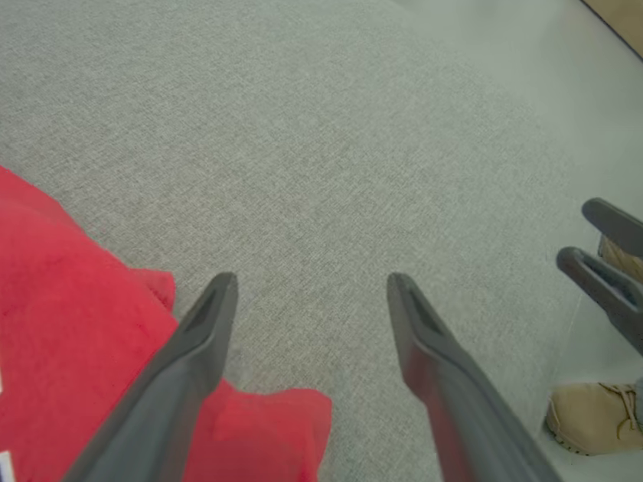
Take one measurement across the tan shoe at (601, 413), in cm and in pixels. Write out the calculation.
Actual size ≈ 10.5 cm
Edges: (598, 383), (605, 453)
Size in pixels = √((605 − 598)² + (453 − 383)²) = 70 px
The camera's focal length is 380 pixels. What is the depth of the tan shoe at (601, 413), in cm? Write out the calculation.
Depth = focal length × actual size ÷ size in pixels = 380 × 10.5 ÷ 70 = 57.0 cm
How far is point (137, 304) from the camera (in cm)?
12.4
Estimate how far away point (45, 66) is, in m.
0.224
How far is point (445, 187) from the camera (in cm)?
26.9
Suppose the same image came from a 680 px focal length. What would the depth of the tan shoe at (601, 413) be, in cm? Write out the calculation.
Depth = focal length × actual size ÷ size in pixels = 680 × 10.5 ÷ 70 = 102.0 cm
